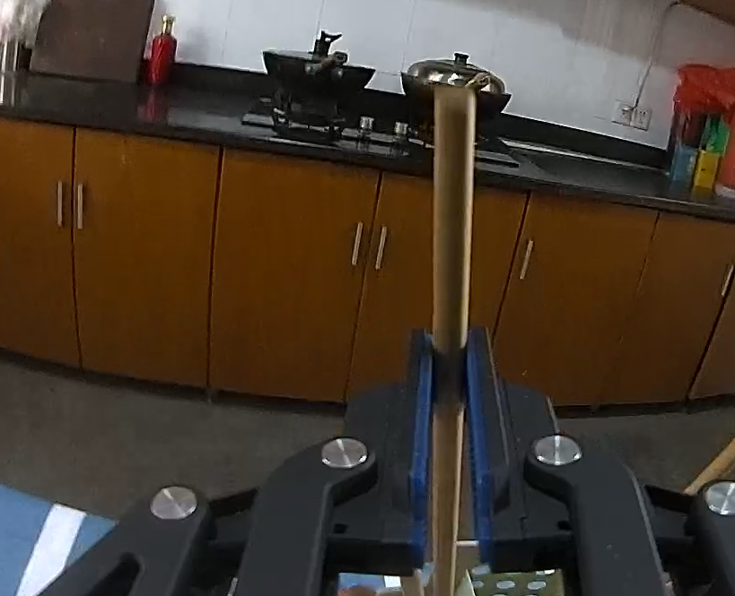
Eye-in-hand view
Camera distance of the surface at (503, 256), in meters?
1.378 m.
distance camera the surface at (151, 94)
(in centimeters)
About 143.2 cm.
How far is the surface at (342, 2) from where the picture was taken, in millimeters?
I'd say 1569 mm.
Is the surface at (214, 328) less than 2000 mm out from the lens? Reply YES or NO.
YES
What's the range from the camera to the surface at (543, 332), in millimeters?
About 1492 mm from the camera.
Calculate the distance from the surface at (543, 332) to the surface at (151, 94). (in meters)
Looks like 1.312 m.
